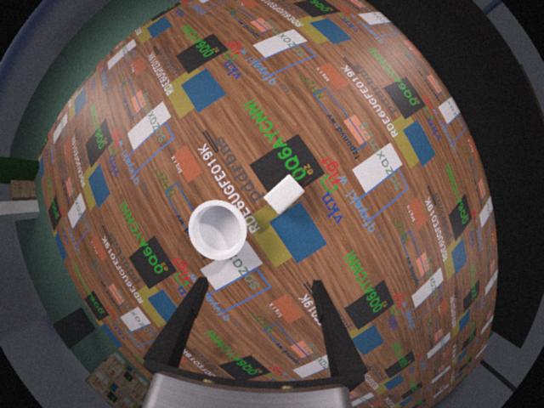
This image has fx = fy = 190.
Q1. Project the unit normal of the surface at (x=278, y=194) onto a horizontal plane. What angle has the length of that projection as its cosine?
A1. 89°

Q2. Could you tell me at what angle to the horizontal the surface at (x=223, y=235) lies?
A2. 0°

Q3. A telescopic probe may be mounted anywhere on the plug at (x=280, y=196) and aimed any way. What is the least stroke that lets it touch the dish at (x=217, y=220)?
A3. 3 centimeters

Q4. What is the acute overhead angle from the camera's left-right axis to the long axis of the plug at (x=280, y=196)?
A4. 42°

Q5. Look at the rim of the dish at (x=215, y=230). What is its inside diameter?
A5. 5 centimeters

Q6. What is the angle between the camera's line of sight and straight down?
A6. 2°

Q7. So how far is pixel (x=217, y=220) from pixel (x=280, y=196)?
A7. 7 centimeters

